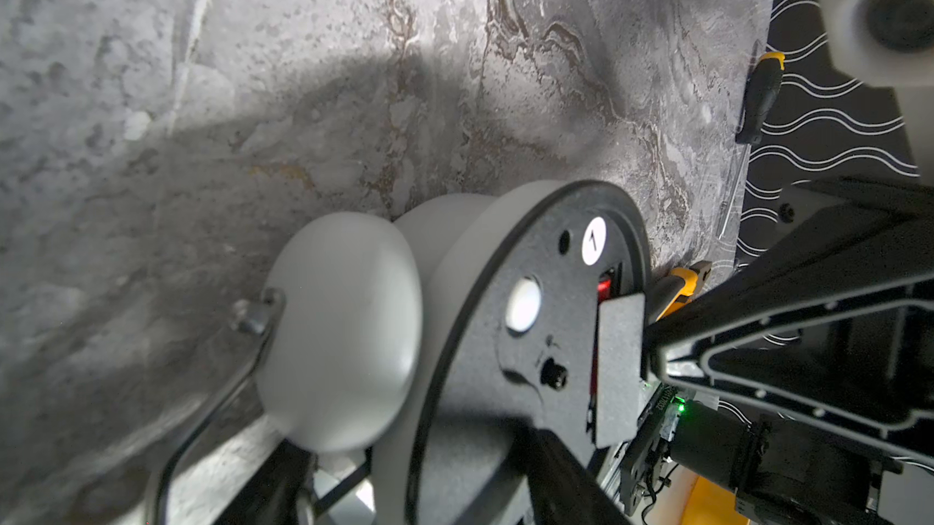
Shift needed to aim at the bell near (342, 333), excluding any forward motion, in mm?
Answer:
Left by 15 mm, up by 44 mm.
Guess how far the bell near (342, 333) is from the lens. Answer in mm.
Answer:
67 mm.
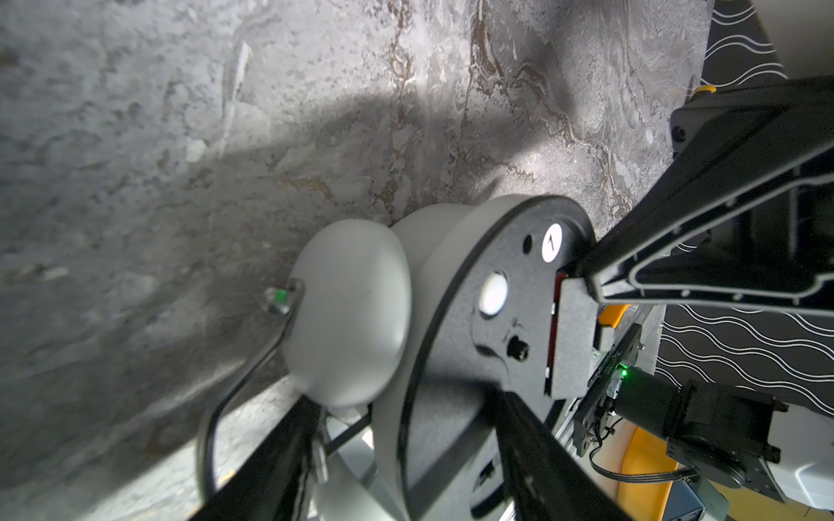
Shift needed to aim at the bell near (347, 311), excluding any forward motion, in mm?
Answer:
Left by 15 mm, up by 45 mm.
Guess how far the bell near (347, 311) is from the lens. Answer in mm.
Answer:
67 mm.
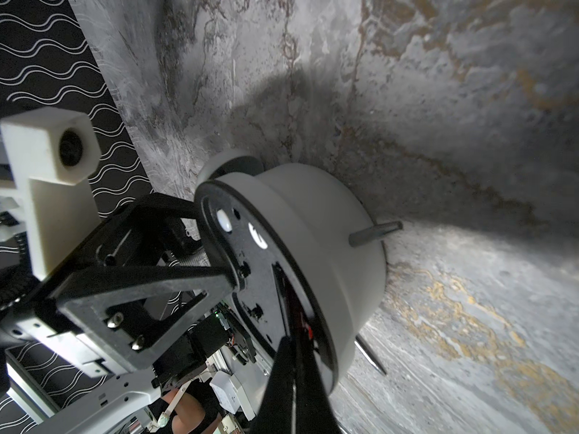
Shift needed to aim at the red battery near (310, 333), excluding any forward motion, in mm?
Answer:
Right by 4 mm, up by 12 mm.
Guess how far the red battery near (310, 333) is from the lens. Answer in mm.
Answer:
88 mm.
